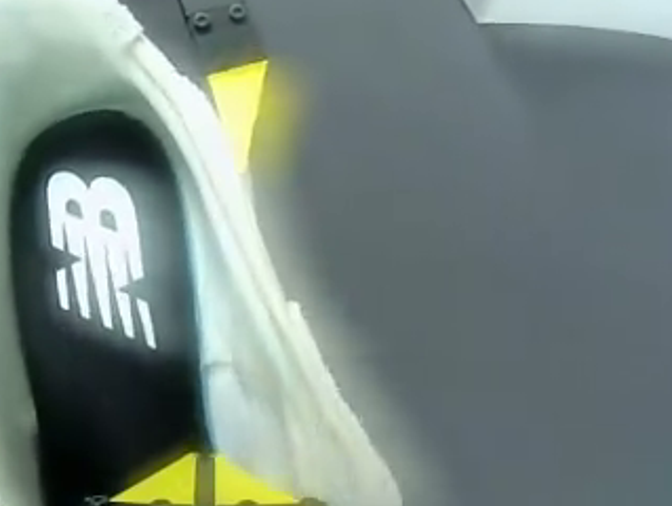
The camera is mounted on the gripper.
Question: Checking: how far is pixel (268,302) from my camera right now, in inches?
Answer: 3.9 inches

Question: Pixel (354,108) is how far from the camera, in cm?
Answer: 18.6 centimetres

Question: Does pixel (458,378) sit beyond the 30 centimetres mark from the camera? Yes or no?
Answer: no

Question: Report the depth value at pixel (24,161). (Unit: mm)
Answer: 102 millimetres

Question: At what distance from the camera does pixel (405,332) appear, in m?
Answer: 0.172 metres

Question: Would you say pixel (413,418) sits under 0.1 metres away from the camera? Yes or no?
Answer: no

